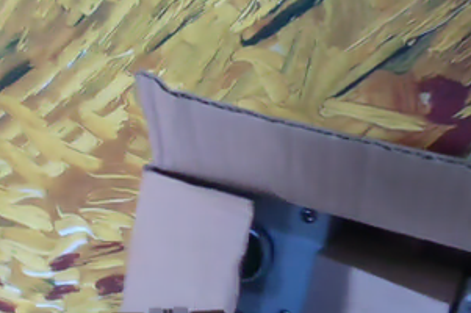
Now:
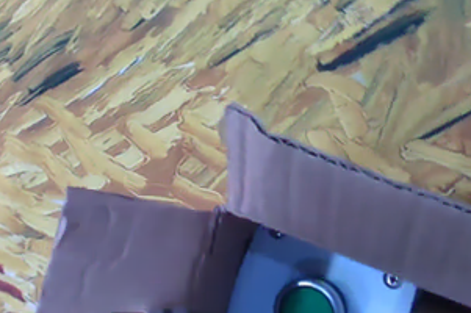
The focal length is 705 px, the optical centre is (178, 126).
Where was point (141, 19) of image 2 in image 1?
[82, 15]
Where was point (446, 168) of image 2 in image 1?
[358, 119]
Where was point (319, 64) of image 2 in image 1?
[243, 40]
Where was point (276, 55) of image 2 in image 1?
[204, 36]
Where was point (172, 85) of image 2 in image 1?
[116, 72]
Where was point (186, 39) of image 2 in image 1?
[124, 30]
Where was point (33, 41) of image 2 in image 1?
out of view
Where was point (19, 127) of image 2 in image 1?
out of view
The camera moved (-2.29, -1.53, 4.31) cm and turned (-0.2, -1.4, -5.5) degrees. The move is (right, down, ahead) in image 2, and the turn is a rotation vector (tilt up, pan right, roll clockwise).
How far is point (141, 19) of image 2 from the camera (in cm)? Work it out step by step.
In image 1: (82, 15)
Lens distortion: small
Without the rotation = (82, 15) rotated by (0.2, 1.4, 5.5) degrees = (111, 5)
Disparity in x = 111 - 141 = -30 px
Pixels from centre = 111 - 178 = -67 px
Depth = (focal length * move right - pixels from centre * move ahead) / disparity = (705 * (-2.29) - (-67) * 4.31) / (-30) = (-1614.45 - (-288.77)) / (-30) = -1325.68 / (-30) = 44.2 cm
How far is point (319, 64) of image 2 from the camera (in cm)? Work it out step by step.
In image 1: (243, 40)
Lens distortion: small
Without the rotation = (243, 40) rotated by (0.2, 1.4, 5.5) degrees = (269, 45)
Disparity in x = 269 - 319 = -50 px
Pixels from centre = 269 - 178 = 91 px
Depth = (focal length * move right - pixels from centre * move ahead) / disparity = (705 * (-2.29) - 91 * 4.31) / (-50) = (-1614.45 - 392.21) / (-50) = -2006.66 / (-50) = 40.1 cm
